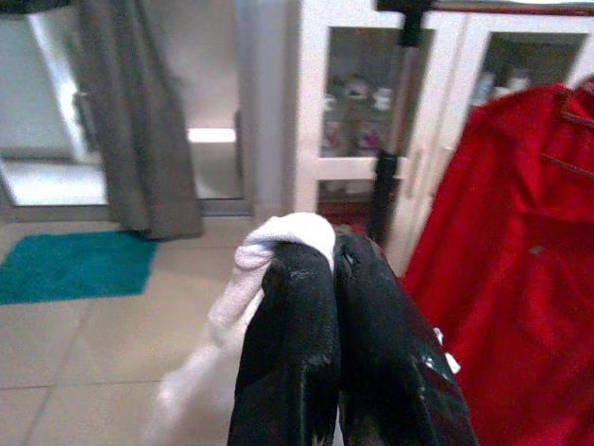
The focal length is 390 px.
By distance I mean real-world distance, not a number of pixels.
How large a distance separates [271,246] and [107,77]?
1.109 meters

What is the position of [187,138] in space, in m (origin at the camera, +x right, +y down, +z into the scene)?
(-0.330, -0.255, 1.158)

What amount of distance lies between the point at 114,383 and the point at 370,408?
40.82 inches

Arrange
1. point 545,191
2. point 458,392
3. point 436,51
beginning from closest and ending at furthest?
point 458,392 → point 545,191 → point 436,51

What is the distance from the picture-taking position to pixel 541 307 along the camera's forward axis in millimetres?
535

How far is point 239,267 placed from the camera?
103mm

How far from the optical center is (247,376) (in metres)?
0.060

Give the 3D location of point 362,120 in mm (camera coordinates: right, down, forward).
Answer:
(174, -274, 1025)

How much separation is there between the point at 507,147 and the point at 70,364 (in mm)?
1055

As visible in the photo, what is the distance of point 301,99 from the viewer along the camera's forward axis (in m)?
0.884

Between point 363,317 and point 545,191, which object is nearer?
point 363,317

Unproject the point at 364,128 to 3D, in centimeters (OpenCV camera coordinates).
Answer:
(18.4, -25.7, 103.9)

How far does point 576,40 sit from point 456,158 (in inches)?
22.81

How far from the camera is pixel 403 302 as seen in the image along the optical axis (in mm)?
67

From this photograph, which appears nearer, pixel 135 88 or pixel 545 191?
pixel 545 191

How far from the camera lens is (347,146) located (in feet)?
3.538

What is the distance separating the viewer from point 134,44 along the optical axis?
98.6 cm

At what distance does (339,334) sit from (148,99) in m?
1.121

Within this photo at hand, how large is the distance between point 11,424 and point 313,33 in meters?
1.078

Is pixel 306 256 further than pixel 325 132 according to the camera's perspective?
No

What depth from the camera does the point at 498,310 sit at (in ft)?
1.913

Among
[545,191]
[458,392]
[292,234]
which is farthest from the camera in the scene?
[545,191]

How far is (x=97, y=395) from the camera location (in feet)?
2.954
